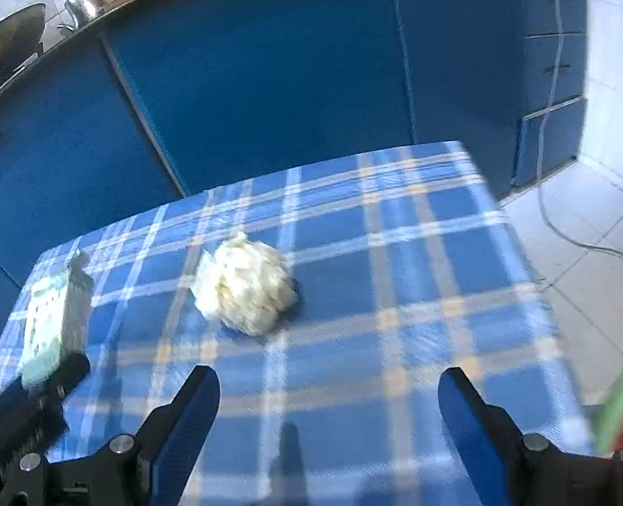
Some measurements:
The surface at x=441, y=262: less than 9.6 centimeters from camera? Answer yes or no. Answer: no
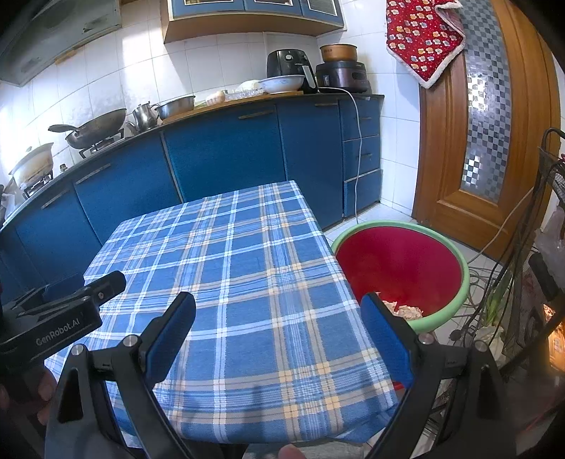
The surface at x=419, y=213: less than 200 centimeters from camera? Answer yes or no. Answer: yes
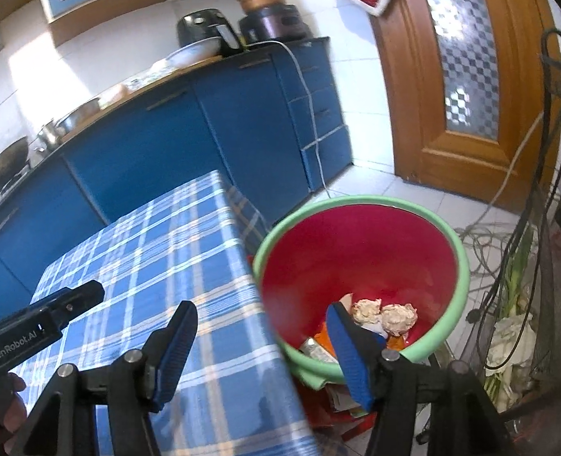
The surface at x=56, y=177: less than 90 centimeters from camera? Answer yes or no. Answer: yes
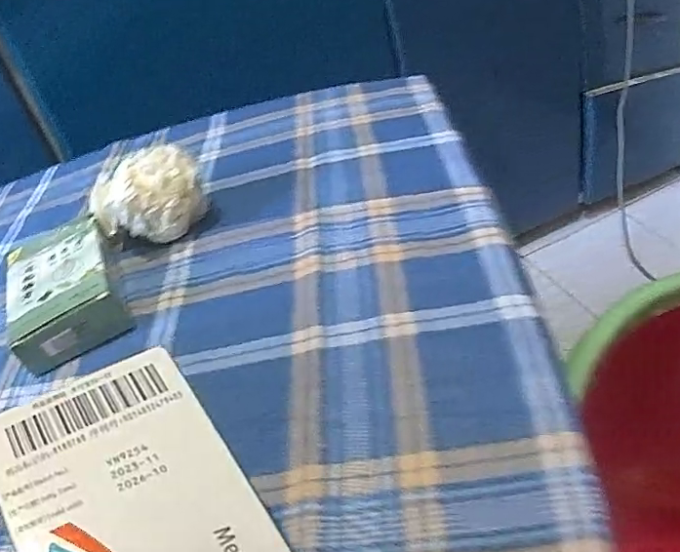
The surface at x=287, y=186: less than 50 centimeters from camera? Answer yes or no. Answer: yes
